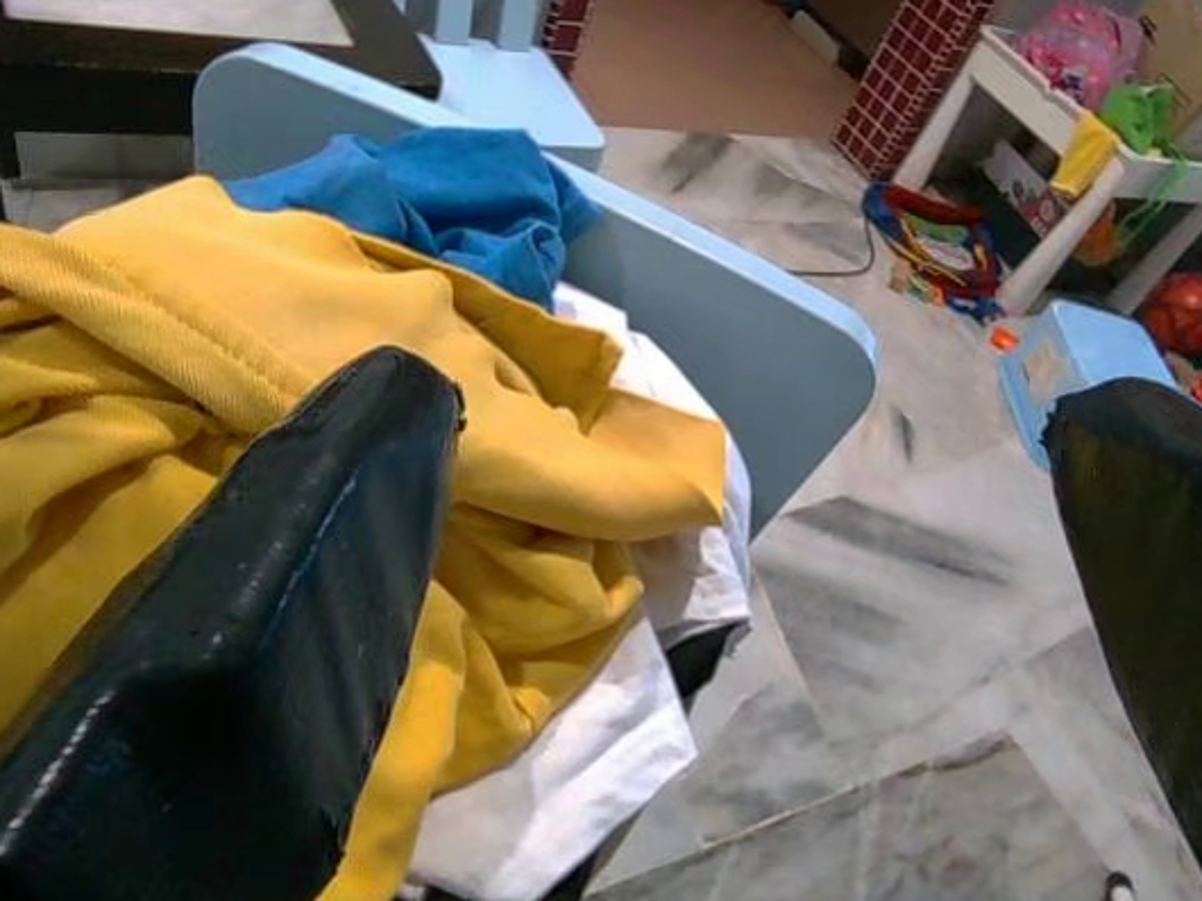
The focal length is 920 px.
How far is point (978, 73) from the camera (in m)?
1.872
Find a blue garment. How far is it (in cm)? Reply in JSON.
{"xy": [475, 200], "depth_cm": 40.1}
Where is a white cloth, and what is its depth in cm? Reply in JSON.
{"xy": [500, 838], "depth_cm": 24.6}
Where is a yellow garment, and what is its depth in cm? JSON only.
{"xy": [1089, 150], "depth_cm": 168.1}
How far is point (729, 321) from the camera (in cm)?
45.3
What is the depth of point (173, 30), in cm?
79.9
